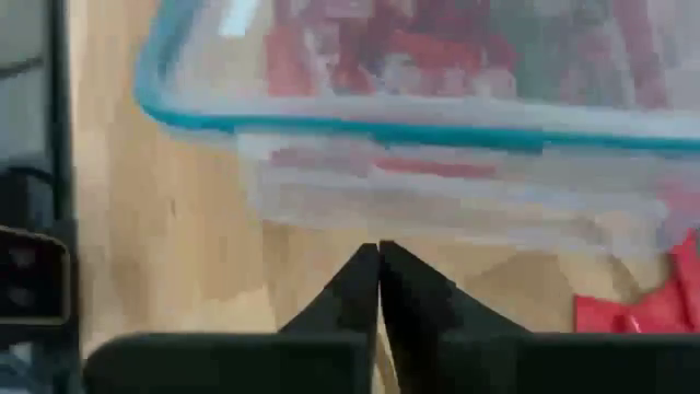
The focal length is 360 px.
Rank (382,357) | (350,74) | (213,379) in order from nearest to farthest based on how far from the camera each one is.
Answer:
1. (213,379)
2. (382,357)
3. (350,74)

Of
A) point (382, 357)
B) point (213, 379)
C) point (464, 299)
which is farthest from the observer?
point (382, 357)

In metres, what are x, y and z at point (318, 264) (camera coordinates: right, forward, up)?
(-0.015, 0.170, -0.031)

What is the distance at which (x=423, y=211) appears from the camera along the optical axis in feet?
0.567

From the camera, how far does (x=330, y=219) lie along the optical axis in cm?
17.8

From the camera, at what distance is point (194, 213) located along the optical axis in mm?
189

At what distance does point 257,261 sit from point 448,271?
9.1cm

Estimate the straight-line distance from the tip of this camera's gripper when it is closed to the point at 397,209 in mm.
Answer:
69

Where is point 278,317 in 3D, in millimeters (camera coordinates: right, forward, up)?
(-33, 163, -55)

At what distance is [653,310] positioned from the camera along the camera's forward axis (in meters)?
0.143

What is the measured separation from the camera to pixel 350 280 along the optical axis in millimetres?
76

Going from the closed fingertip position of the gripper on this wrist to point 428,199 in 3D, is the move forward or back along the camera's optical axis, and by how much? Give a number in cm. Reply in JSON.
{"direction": "forward", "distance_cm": 6.6}

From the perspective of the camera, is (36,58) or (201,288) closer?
(201,288)

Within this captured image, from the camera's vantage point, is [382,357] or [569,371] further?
[382,357]

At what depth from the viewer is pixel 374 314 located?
63mm

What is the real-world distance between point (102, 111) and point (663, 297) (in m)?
0.314

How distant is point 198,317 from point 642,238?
0.205 m

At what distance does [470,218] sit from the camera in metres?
0.168

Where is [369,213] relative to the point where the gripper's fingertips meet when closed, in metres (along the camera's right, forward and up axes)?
(-0.001, 0.067, 0.011)

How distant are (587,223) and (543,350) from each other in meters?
0.154

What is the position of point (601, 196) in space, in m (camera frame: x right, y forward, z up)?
(0.117, 0.164, 0.001)

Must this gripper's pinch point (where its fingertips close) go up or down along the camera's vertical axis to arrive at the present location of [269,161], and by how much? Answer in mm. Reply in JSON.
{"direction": "up", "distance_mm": 39}

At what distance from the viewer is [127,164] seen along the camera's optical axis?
0.207m

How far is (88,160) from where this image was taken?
0.696 feet

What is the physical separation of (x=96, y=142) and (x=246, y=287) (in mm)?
139
